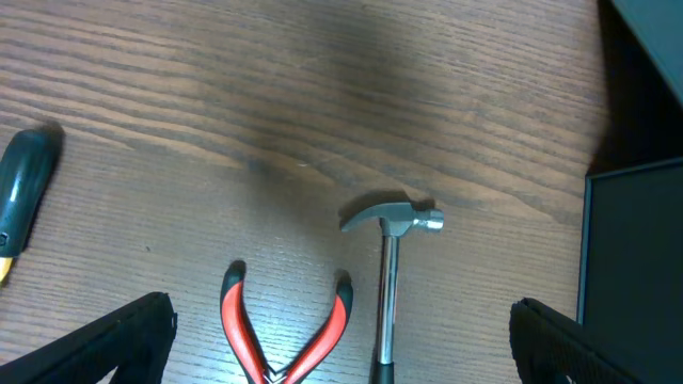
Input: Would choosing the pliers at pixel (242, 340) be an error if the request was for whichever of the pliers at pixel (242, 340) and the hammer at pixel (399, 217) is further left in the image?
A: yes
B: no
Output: B
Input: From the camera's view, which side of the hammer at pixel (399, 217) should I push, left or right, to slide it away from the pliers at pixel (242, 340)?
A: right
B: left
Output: B
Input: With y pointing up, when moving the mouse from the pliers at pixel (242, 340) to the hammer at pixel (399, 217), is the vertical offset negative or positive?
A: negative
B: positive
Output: B
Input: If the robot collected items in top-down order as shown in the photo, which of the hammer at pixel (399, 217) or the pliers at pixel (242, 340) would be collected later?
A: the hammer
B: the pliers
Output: B
